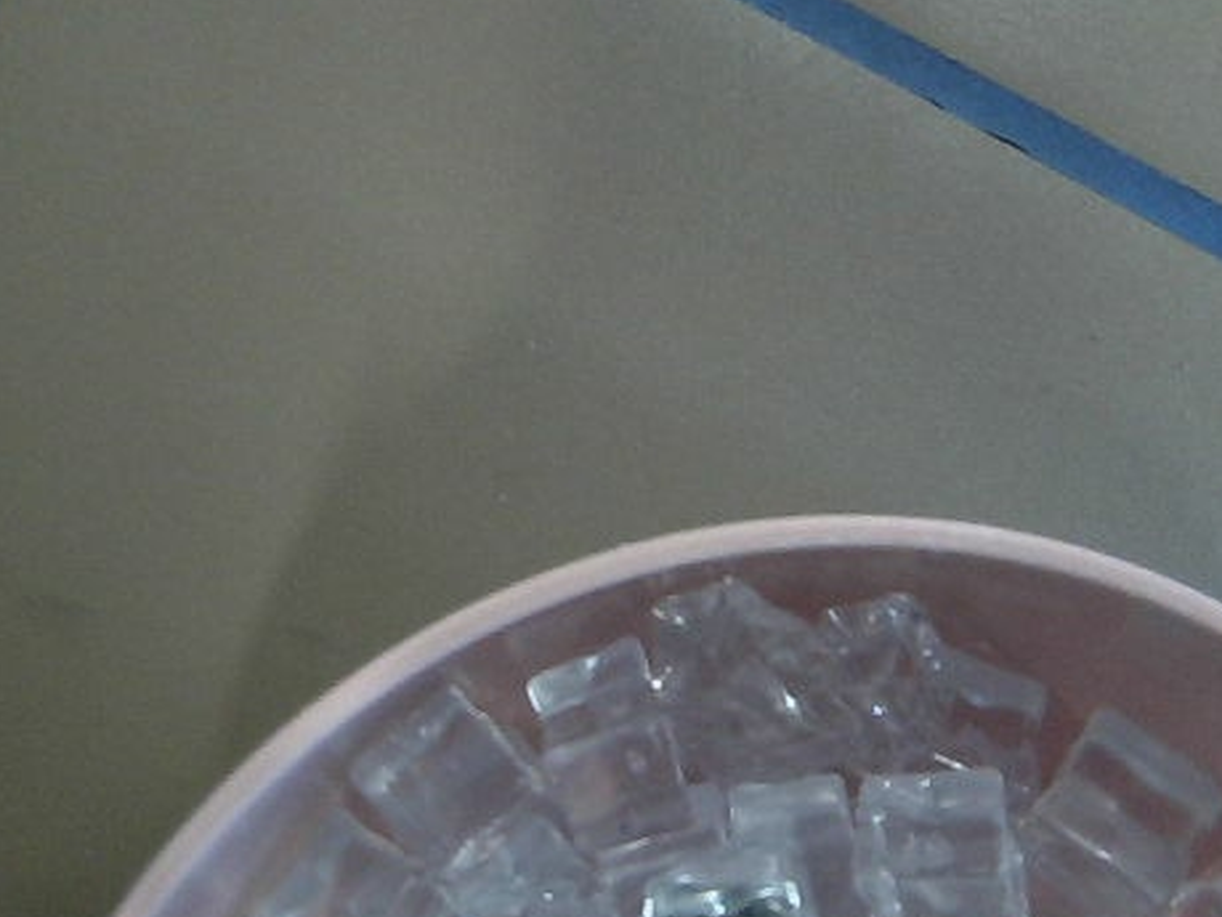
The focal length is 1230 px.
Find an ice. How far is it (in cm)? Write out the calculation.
Position in the image: (939, 843)
Edges: (862, 881), (1021, 869)
Apparent span = √((1021 - 862)² + (881 - 869)²) = 159 px
Actual span ≈ 2.5 cm
Depth = focal length × actual span / apparent span = 1230 × 2.5 / 159 = 19.3 cm
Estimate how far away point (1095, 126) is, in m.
0.251
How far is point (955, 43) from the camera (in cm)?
24.9
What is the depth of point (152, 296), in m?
0.238
